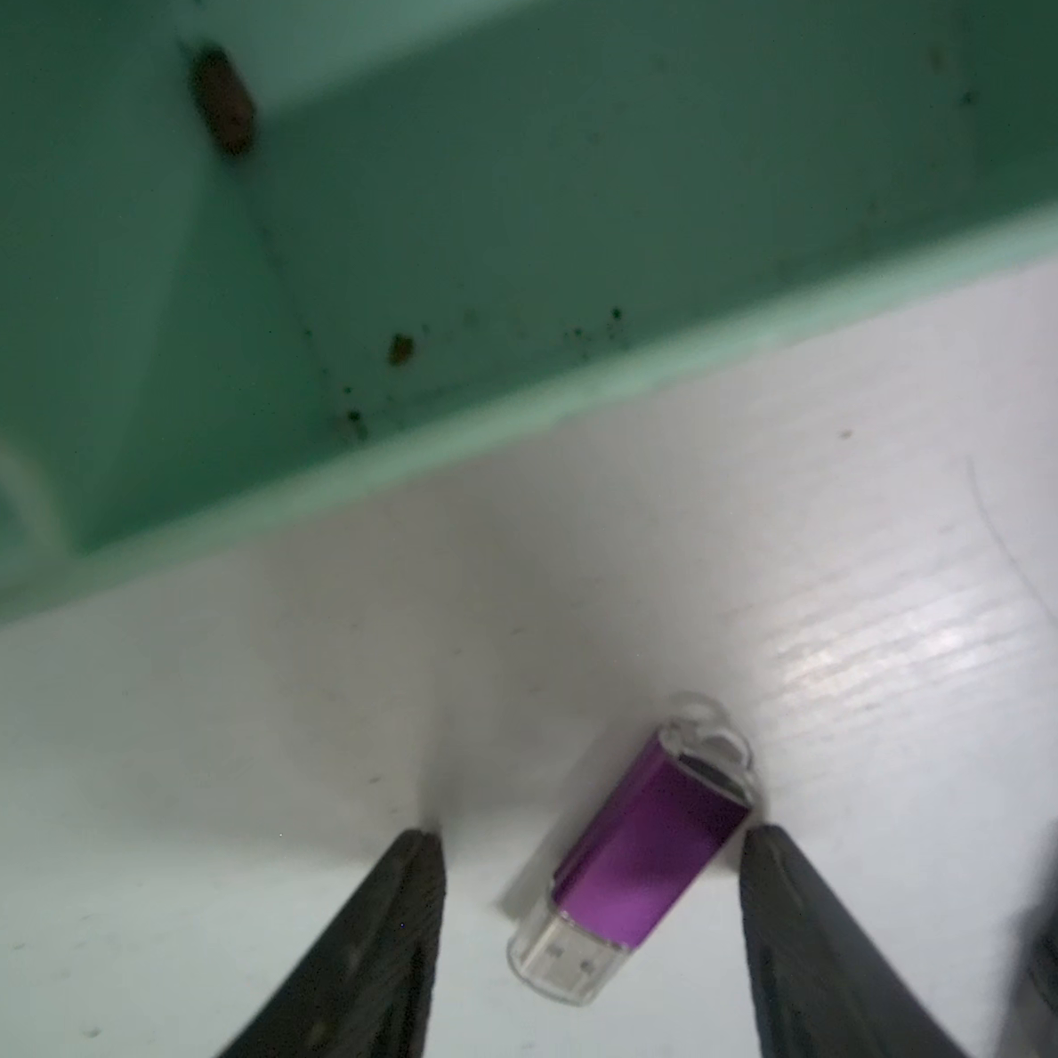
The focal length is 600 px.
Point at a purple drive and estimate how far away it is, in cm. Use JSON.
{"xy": [680, 803], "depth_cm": 8.4}
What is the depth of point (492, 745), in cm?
9.0
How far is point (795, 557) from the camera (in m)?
0.08
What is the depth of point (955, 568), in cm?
7.8
